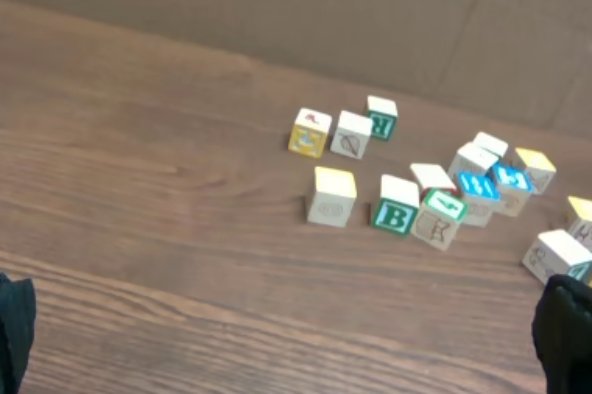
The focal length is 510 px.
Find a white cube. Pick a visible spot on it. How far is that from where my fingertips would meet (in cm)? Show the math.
Where the fingertips would meet: pixel (260, 303), depth ~ 9.5 cm
White cube: pixel (560, 256), depth ~ 36.0 cm
Forward = object depth - fingertip depth = 36.0 - 9.5 = 26.5 cm
Right of the fingertips ~ 21.2 cm
Down from the fingertips ~ 6.0 cm
Total distance = sqrt(forward**2 + right**2 + down**2) = sqrt(26.5**2 + 21.2**2 + 6.0**2) = 34.5 cm
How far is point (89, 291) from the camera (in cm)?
28.9
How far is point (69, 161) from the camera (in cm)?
38.3
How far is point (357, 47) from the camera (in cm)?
62.2
